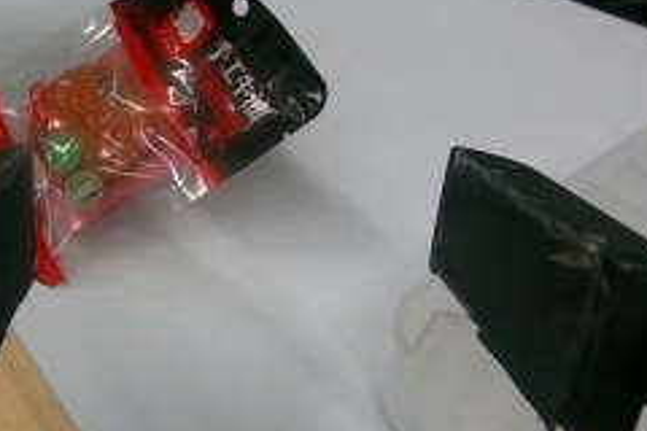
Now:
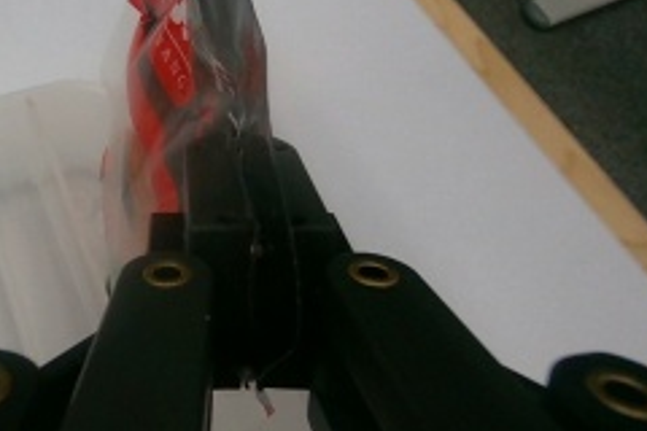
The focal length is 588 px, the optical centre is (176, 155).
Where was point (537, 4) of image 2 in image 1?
hidden
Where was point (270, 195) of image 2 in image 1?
on the gripper
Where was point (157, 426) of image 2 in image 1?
on the gripper
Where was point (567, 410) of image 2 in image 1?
on the gripper
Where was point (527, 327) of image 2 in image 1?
out of view
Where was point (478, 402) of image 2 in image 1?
on the gripper
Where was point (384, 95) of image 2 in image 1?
out of view
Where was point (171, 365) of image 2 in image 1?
on the gripper
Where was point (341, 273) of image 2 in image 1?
on the gripper
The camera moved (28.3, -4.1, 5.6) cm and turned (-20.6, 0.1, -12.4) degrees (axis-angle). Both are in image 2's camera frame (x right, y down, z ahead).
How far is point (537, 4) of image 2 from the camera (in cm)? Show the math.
Same point in image 1: hidden, so can't triangulate
Depth ≈ 119.8 cm
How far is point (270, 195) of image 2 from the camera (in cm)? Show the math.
Same point in image 1: it moves with the camera, so can't triangulate
Depth ≈ 9.1 cm
